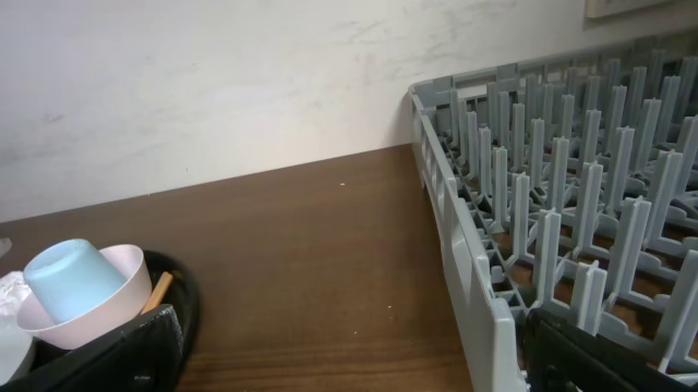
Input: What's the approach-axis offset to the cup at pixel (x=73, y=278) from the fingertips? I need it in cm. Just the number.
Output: 18.6
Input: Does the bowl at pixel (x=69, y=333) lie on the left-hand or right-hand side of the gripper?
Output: left
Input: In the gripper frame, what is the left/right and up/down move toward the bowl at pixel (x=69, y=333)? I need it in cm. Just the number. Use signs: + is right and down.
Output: -24.9, 17.3
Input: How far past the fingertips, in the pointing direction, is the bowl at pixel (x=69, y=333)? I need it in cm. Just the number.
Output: 16.0
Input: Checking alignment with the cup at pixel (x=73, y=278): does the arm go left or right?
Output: left
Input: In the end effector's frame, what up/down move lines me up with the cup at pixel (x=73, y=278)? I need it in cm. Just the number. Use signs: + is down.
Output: 13.2
